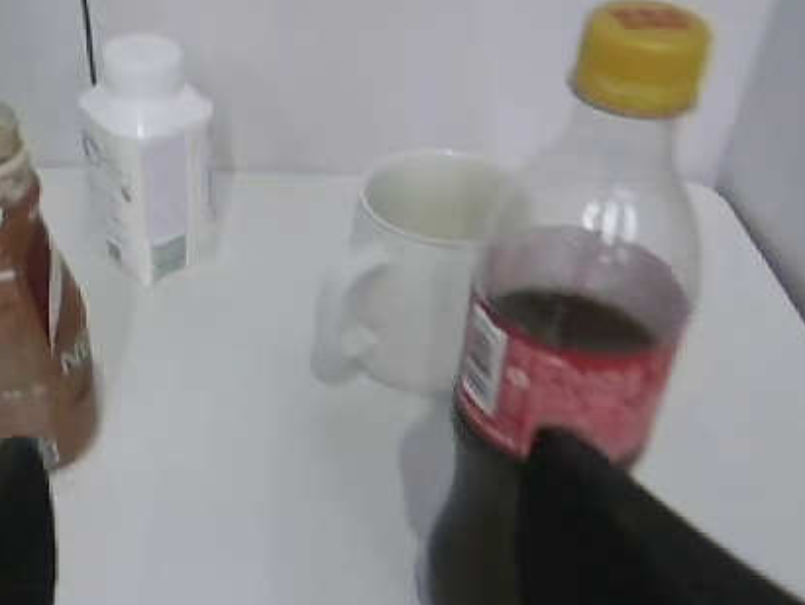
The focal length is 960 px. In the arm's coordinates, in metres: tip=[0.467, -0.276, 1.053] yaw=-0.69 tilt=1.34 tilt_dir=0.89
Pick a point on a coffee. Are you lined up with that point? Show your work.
Coffee: pixel (18, 327)
Where the gripper would land, going straight down: below the picture
Gap right in the picture ≈ -0.099 m
Gap up in the picture ≈ 0.195 m
Picture right, in the arm's axes = (cos(yaw), sin(yaw)) = (cos(-0.69), sin(-0.69)) = (0.771, -0.637)
Picture up, in the arm's axes = (-sin(yaw), cos(yaw)) = (0.637, 0.771)
Move = gap right × picture right + gap up × picture up = -0.099 × (0.771, -0.637) + 0.195 × (0.637, 0.771) = (0.048, 0.213) m
New position = tip + move = (0.467, -0.276) + (0.048, 0.213) = (0.515, -0.063) m
Length of the move = √(0.048² + 0.213²) = 0.218 m
Lined up (within 0.02 m)? 0.218 ≥ 0.02, so no
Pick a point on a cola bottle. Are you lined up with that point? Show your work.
Cola bottle: pixel (578, 334)
Where the gripper would land, going straight down: below the picture
Gap right in the picture ≈ 0.076 m
Gap up in the picture ≈ 0.116 m
Picture right, in the arm's axes = (cos(yaw), sin(yaw)) = (cos(-0.69), sin(-0.69)) = (0.771, -0.637)
Picture up, in the arm's axes = (-sin(yaw), cos(yaw)) = (0.637, 0.771)
Move = gap right × picture right + gap up × picture up = 0.076 × (0.771, -0.637) + 0.116 × (0.637, 0.771) = (0.132, 0.041) m
New position = tip + move = (0.467, -0.276) + (0.132, 0.041) = (0.599, -0.235) m
Length of the move = √(0.132² + 0.041²) = 0.138 m
Lined up (within 0.02 m)? 0.138 ≥ 0.02, so no
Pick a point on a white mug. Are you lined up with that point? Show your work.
White mug: pixel (423, 268)
Where the gripper would land, going straight down: below the picture
Gap right in the picture ≈ 0.056 m
Gap up in the picture ≈ 0.247 m
Picture right, in the arm's axes = (cos(yaw), sin(yaw)) = (cos(-0.69), sin(-0.69)) = (0.771, -0.637)
Picture up, in the arm's axes = (-sin(yaw), cos(yaw)) = (0.637, 0.771)
Move = gap right × picture right + gap up × picture up = 0.056 × (0.771, -0.637) + 0.247 × (0.637, 0.771) = (0.201, 0.155) m
New position = tip + move = (0.467, -0.276) + (0.201, 0.155) = (0.668, -0.121) m
Length of the move = √(0.201² + 0.155²) = 0.254 m
Lined up (within 0.02 m)? 0.254 ≥ 0.02, so no
